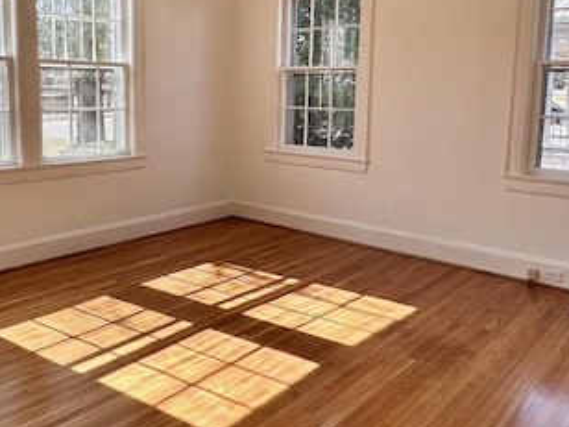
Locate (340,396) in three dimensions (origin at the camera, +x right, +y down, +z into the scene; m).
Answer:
(0.24, 0.82, 2.68)

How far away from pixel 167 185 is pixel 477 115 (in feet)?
9.10

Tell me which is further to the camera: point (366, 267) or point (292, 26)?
point (292, 26)

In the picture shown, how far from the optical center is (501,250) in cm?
445

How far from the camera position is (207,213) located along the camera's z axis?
5736 millimetres

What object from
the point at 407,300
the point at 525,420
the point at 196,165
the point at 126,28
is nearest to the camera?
the point at 525,420

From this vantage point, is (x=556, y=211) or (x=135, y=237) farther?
(x=135, y=237)

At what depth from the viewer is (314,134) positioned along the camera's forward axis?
5.40 meters

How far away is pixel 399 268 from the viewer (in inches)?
178

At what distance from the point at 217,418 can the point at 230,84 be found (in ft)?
13.0

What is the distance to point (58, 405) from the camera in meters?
2.43

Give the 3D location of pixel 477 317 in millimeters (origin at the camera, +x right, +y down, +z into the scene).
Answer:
(1163, 615, 3690)

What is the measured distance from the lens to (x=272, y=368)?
2.88 meters

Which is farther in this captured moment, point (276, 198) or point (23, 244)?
point (276, 198)

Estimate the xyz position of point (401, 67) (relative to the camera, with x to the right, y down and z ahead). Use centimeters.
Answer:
(95, -123, 467)

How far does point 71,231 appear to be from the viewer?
14.7 ft

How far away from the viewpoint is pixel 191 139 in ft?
17.7

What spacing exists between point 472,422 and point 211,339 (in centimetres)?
134

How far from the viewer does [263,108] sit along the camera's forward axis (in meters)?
5.56

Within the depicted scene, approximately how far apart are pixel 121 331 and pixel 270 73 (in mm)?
3195

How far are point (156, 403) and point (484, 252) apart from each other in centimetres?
294

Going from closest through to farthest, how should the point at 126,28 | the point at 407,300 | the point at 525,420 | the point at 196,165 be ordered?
the point at 525,420 → the point at 407,300 → the point at 126,28 → the point at 196,165

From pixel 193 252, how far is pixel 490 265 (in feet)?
7.67
